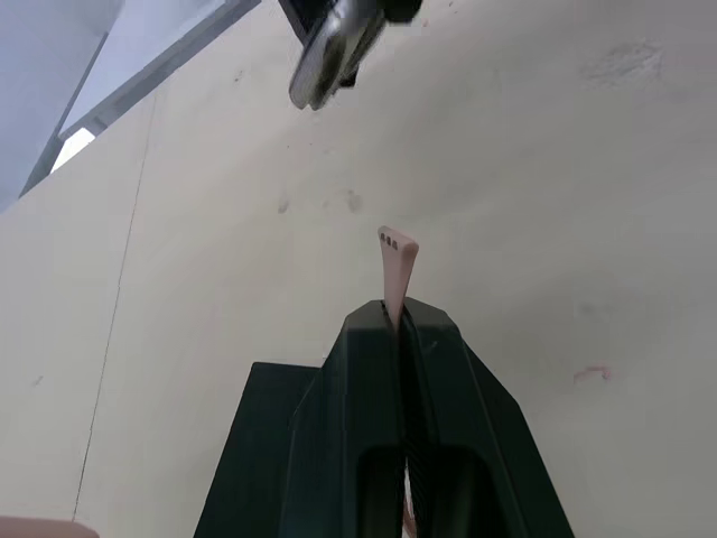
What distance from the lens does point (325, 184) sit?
23.7 centimetres

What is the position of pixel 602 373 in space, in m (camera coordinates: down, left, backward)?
(0.029, -0.068, -0.123)

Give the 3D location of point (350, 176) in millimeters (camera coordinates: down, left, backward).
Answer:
(-48, 5, -229)

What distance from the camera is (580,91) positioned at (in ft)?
0.583

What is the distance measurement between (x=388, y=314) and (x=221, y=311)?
0.165 meters

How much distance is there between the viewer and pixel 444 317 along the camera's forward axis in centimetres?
8.1

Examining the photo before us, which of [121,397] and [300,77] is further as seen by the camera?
[121,397]

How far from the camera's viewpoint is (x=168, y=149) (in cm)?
39.8

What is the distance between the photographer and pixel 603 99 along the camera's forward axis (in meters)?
0.170

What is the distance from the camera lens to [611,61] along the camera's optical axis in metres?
0.178

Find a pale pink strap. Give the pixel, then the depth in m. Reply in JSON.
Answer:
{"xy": [394, 263], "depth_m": 0.087}

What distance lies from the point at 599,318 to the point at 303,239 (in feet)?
0.463

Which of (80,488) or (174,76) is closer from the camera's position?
(80,488)

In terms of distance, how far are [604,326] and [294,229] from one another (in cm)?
15.4

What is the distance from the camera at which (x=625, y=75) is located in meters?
0.170

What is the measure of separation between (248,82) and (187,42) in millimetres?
457

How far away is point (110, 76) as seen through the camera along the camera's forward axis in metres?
0.855

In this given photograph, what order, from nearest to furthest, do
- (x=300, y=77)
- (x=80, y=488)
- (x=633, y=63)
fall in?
(x=300, y=77), (x=633, y=63), (x=80, y=488)
